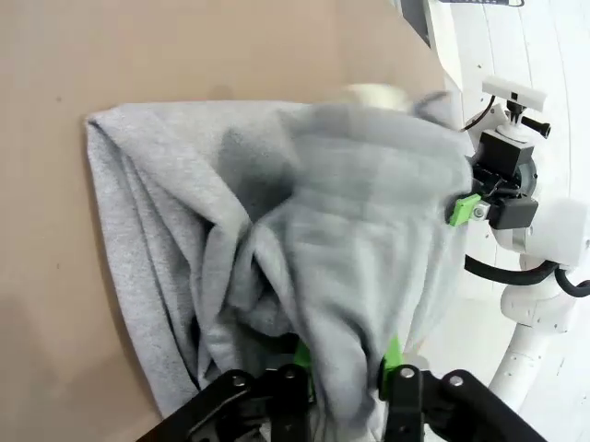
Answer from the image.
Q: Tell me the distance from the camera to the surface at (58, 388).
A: 8.4 cm.
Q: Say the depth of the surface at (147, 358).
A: 11.5 cm.
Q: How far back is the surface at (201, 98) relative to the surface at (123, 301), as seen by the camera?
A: 2.6 cm.
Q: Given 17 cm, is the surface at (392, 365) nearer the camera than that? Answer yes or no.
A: Yes.
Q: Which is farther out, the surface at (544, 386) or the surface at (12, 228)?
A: The surface at (544, 386).
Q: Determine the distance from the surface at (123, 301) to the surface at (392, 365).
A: 9.5 cm.
